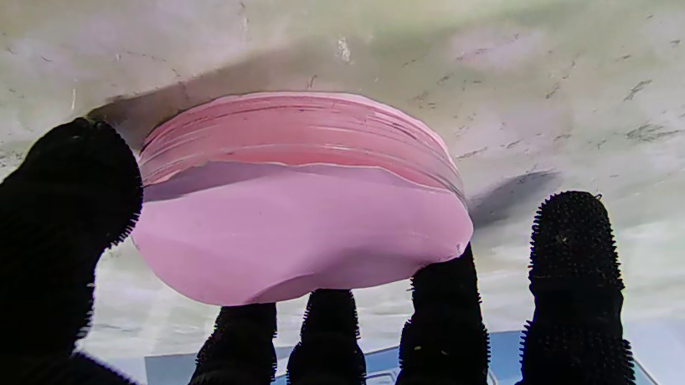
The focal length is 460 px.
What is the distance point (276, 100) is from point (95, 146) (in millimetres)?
35

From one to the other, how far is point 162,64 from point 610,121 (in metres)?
0.094

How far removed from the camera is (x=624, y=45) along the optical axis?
85 millimetres

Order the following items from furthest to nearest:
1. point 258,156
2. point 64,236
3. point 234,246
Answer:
1. point 234,246
2. point 258,156
3. point 64,236

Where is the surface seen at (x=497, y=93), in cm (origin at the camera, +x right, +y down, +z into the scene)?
(3.1, -2.0, 9.4)

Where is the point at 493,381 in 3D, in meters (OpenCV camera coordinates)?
(0.119, 0.150, 0.369)

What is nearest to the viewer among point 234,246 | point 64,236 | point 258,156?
point 64,236

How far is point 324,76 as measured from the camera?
88mm

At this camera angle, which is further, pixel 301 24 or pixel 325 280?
pixel 325 280

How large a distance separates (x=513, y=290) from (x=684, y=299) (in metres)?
0.086

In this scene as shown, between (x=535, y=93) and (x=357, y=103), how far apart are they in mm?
36

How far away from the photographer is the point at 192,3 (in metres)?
0.073

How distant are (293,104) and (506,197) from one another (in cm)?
6.9

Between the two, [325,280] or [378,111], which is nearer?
[378,111]

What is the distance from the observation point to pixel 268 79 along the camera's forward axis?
0.087 metres

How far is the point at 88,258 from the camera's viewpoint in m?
0.070

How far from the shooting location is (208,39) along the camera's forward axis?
7.9 cm

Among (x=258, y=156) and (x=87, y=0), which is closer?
(x=87, y=0)

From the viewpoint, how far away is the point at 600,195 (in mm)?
132

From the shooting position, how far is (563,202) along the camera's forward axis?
0.113m

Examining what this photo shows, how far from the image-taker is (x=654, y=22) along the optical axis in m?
0.081

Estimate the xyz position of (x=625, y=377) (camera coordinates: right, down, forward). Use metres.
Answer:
(0.059, 0.039, 0.100)
